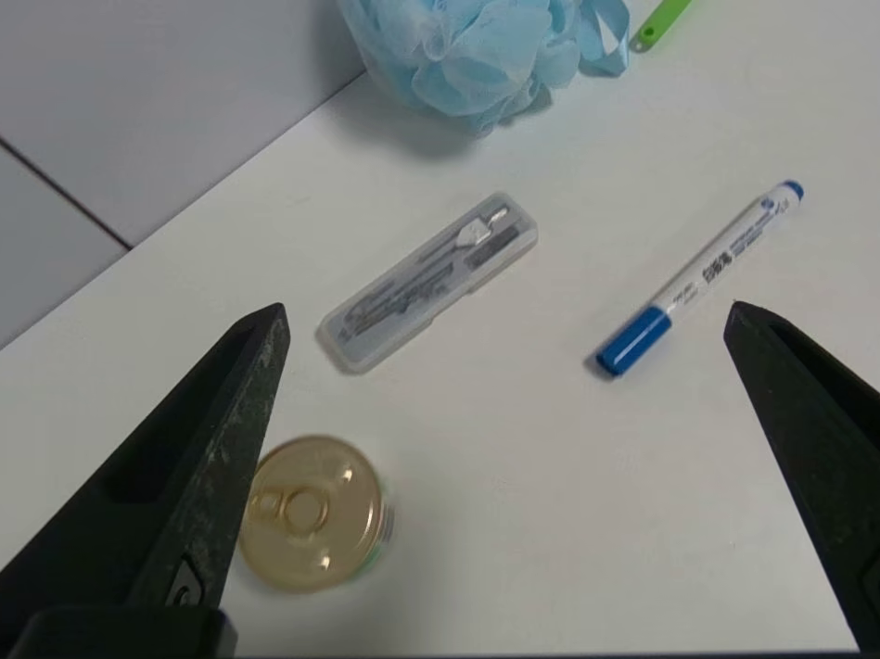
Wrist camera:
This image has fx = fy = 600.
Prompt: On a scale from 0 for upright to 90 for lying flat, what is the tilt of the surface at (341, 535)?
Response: about 89 deg

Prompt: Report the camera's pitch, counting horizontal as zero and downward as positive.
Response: about 65 deg

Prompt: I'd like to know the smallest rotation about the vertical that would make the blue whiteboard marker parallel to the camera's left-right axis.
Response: about 41 deg

